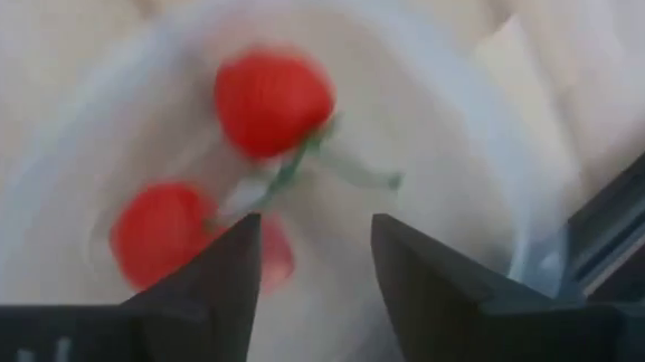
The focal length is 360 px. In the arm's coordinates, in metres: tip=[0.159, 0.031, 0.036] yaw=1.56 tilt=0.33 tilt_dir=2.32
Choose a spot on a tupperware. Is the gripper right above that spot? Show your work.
Tupperware: at (470, 105)
Spot straight below the gripper: (284, 189)
Offset right in the image ≈ 0.096 m
Offset up in the image ≈ 0.038 m
Image right, in the arm's axes = (cos(yaw), sin(yaw)) = (cos(1.56), sin(1.56)) = (0.011, 1.000)
Image up, in the arm's axes = (-sin(yaw), cos(yaw)) = (-1.000, 0.011)
Move = offset right · image right + offset up · image up = 0.096 · (0.011, 1.000) + 0.038 · (-1.000, 0.011) = (-0.037, 0.096) m
Goal = tip + move = (0.159, 0.031) + (-0.037, 0.096) = (0.122, 0.127) m
Distance to move = √((-0.037)² + 0.096²) = 0.103 m
Lined up (within 0.02 m)? 0.103 ≥ 0.02, so no
